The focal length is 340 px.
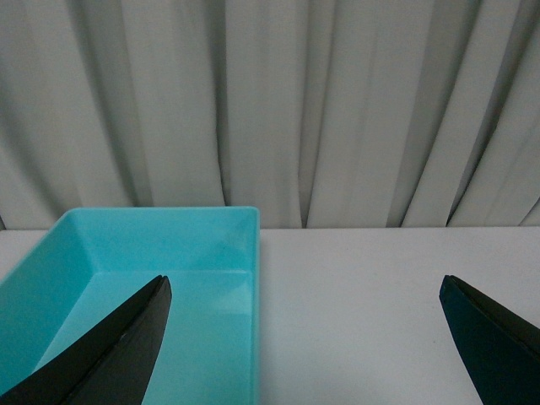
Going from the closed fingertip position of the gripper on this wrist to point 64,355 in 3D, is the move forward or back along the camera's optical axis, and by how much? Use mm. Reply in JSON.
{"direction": "back", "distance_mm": 34}

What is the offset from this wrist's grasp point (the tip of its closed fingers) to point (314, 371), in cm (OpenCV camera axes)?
(3.8, 15.1, 25.0)

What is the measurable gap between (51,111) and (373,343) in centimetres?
52.0

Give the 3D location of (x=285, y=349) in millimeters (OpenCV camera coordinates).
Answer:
(18, 158, 373)

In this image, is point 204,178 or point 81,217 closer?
point 81,217

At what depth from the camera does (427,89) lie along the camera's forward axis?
0.461 m

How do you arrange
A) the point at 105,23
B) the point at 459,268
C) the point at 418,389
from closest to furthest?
the point at 418,389, the point at 105,23, the point at 459,268

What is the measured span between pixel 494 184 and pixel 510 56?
0.612 feet

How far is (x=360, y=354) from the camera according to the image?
36.9cm

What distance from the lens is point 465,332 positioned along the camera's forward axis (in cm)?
9.0

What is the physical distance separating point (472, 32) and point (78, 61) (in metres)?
0.479

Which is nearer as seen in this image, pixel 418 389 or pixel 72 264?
pixel 418 389

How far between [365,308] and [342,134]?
234mm

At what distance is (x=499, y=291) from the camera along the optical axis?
1.474 ft

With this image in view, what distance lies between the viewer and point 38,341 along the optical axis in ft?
1.160

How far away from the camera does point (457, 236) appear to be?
1.809 ft

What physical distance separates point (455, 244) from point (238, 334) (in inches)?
14.72

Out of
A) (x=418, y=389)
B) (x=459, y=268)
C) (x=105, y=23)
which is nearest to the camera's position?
(x=418, y=389)

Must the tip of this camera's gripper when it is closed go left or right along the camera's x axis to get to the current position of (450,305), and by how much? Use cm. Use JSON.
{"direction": "right", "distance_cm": 4.4}

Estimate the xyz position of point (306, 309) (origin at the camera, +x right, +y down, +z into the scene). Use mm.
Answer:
(46, 128, 423)

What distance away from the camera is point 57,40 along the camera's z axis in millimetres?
392

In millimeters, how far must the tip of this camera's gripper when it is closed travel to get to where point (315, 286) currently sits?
367

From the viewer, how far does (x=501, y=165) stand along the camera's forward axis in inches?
19.68

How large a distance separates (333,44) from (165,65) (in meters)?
0.208

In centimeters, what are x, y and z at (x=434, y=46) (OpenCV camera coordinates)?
(21.4, -20.8, 43.2)

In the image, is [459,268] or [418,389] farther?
[459,268]

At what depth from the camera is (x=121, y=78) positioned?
0.443 meters
